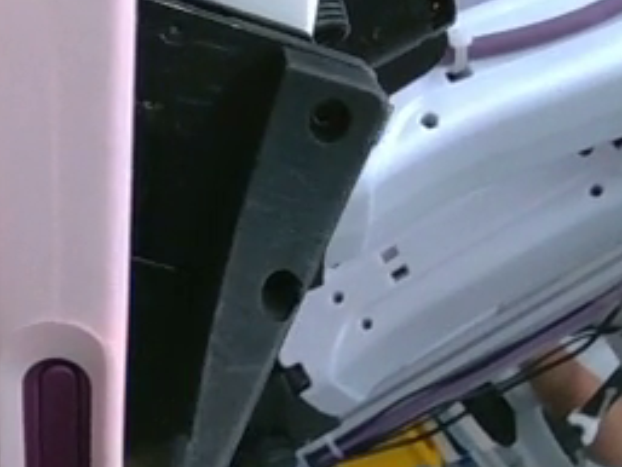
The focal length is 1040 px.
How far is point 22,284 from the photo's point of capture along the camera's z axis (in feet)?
0.25

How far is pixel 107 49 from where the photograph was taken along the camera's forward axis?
71 mm

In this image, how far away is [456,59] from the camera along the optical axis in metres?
0.37

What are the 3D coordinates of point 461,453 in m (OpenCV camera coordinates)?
(0.131, 0.199, 0.957)

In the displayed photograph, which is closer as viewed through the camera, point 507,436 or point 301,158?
point 301,158

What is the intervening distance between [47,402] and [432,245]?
1.306 feet

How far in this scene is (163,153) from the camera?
20.1cm

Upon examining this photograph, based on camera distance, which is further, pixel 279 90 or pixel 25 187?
pixel 279 90

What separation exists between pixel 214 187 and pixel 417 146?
17.3 cm

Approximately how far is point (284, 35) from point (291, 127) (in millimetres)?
21

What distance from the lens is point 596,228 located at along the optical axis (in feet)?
1.52

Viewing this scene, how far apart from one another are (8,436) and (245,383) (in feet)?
0.37

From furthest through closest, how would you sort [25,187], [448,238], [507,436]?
[507,436]
[448,238]
[25,187]

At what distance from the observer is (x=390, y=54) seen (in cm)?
29.6

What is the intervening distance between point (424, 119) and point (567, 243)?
0.13 meters

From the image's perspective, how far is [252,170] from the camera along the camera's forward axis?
0.19m

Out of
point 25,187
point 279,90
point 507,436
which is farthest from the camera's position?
point 507,436

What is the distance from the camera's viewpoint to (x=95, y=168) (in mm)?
74

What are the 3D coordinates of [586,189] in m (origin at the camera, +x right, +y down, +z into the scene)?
(0.110, -0.017, 0.458)

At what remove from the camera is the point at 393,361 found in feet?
1.60

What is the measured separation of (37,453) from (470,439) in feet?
2.92

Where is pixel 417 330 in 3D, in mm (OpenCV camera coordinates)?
(46, 44, 482)
